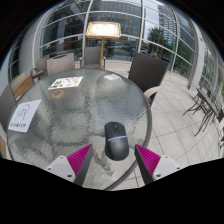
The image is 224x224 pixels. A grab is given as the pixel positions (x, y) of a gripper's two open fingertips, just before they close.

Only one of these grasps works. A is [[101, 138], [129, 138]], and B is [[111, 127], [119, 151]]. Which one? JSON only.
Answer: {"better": "A", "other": "too_narrow"}

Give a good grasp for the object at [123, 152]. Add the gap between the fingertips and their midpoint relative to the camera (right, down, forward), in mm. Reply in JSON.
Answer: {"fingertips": [[101, 141], [128, 139]], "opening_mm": 75, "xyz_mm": [10, 78, 228]}

